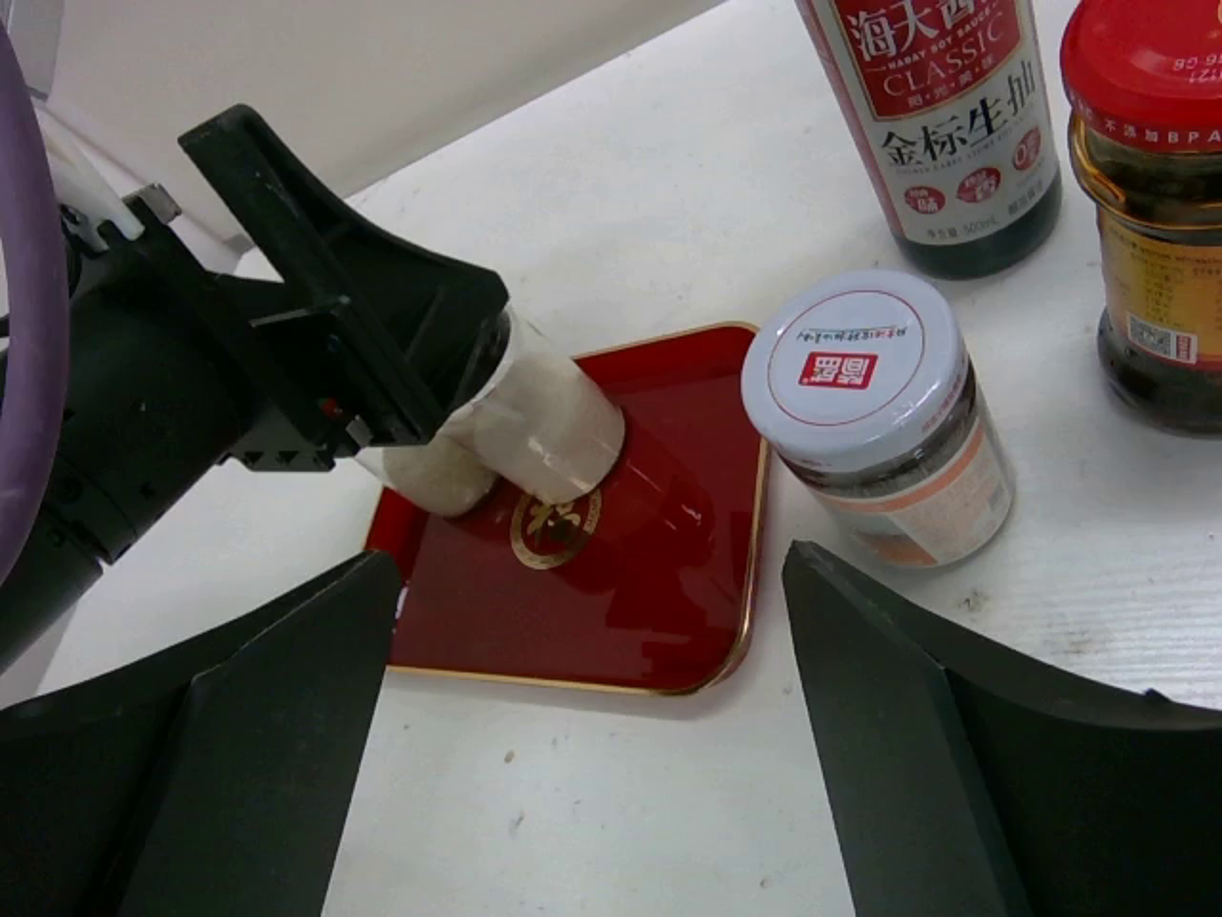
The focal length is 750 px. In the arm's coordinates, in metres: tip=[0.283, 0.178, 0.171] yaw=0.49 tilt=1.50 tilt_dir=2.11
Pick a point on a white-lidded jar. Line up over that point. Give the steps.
White-lidded jar: at (879, 413)
Where the gripper would land: (851, 734)
Error right in the picture ≈ 0.051 m
Error up in the picture ≈ 0.051 m
Picture right, in the arm's axes = (cos(yaw), sin(yaw)) = (cos(0.49), sin(0.49)) = (0.882, 0.471)
Picture up, in the arm's axes = (-sin(yaw), cos(yaw)) = (-0.471, 0.882)
Move = error right × picture right + error up × picture up = 0.051 × (0.882, 0.471) + 0.051 × (-0.471, 0.882) = (0.021, 0.069) m
Goal = tip + move = (0.283, 0.178) + (0.021, 0.069) = (0.304, 0.247) m
Length of the move = √(0.021² + 0.069²) = 0.072 m
Lined up to begin with (within 0.02 m)? 0.072 ≥ 0.02, so no
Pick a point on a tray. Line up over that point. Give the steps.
Tray: at (648, 575)
Where the gripper would land: (851, 734)
Error right in the picture ≈ -0.074 m
Error up in the picture ≈ 0.077 m
Picture right, in the arm's axes = (cos(yaw), sin(yaw)) = (cos(0.49), sin(0.49)) = (0.882, 0.471)
Picture up, in the arm's axes = (-sin(yaw), cos(yaw)) = (-0.471, 0.882)
Move = error right × picture right + error up × picture up = -0.074 × (0.882, 0.471) + 0.077 × (-0.471, 0.882) = (-0.102, 0.033) m
Goal = tip + move = (0.283, 0.178) + (-0.102, 0.033) = (0.181, 0.211) m
Length of the move = √((-0.102)² + 0.033²) = 0.107 m
Lined up to begin with (within 0.02 m)? 0.107 ≥ 0.02, so no
